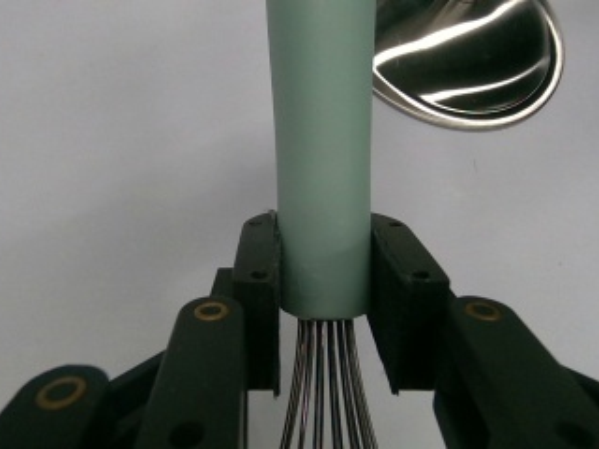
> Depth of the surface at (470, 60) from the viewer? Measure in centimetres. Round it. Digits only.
22
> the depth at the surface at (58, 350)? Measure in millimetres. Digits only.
144
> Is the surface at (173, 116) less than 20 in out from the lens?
Yes
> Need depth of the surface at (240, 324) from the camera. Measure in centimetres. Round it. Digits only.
7
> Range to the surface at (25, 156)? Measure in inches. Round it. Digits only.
6
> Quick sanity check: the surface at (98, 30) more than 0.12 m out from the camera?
Yes
